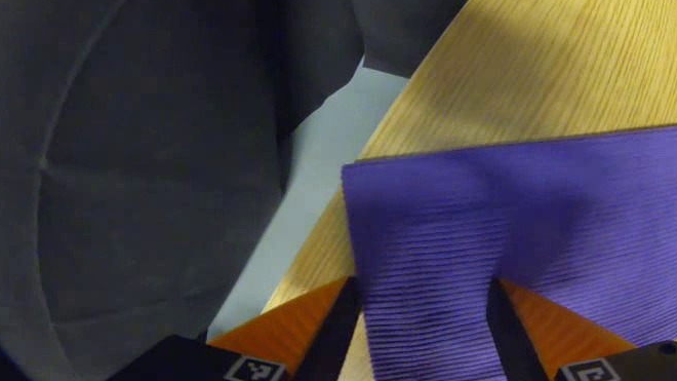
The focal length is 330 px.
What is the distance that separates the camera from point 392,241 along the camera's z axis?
0.14 metres

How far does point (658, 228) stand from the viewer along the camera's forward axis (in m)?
0.10

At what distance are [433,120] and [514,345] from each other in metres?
0.11

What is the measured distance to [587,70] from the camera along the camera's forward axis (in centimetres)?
11.5

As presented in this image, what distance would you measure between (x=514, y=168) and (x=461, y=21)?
0.276 feet

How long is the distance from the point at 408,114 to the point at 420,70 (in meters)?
0.02

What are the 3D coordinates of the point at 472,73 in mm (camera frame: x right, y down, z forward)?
(58, -59, 128)

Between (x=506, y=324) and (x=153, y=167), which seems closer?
(x=506, y=324)

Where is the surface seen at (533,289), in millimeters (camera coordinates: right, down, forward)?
(83, 53, 121)

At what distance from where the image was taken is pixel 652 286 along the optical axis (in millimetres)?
101

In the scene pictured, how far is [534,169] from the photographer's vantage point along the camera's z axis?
12.1 centimetres

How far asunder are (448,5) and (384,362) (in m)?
0.66

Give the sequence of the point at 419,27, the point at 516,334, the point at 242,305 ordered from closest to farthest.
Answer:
1. the point at 516,334
2. the point at 419,27
3. the point at 242,305

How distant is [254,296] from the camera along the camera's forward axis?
870 millimetres

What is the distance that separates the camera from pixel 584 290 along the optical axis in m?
0.11

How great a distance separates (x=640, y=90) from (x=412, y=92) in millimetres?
124

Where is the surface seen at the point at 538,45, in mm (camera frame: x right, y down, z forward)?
(92, -78, 120)

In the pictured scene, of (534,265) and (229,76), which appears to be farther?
(229,76)

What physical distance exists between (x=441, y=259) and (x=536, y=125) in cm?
7.9

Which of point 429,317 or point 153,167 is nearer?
point 429,317

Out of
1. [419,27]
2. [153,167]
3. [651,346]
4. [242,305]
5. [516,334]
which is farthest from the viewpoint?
[242,305]

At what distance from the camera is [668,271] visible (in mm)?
99

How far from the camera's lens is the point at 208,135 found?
0.50 m
